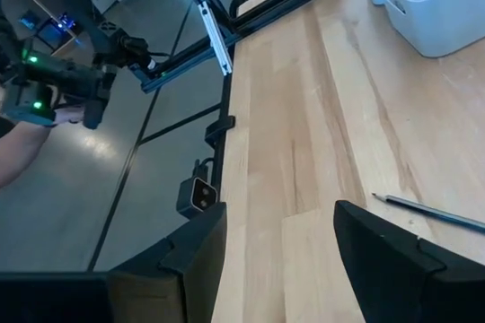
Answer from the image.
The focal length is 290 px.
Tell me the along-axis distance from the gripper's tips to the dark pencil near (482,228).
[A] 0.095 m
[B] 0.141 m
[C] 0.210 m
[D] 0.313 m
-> A
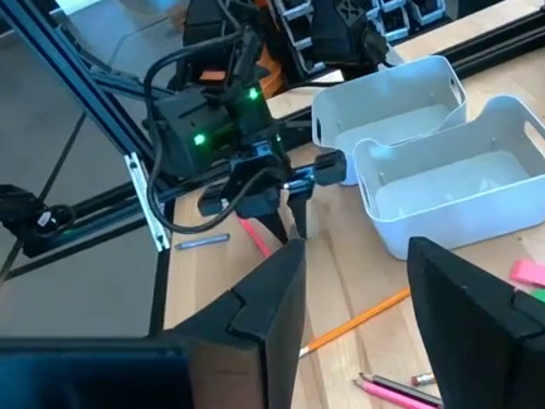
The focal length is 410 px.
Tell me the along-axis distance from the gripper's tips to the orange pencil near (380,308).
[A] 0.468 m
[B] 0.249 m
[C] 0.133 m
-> B
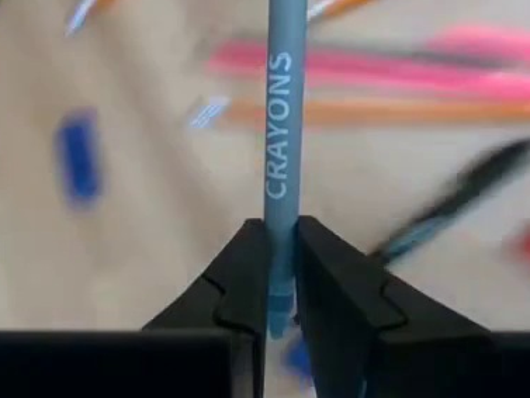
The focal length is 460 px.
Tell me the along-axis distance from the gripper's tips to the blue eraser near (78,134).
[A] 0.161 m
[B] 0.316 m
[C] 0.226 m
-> A
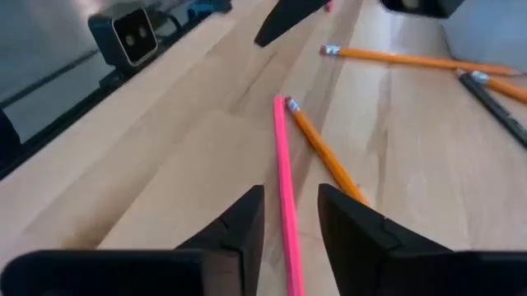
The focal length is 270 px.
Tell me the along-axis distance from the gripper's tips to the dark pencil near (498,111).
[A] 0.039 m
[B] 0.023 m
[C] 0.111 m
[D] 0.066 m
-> C
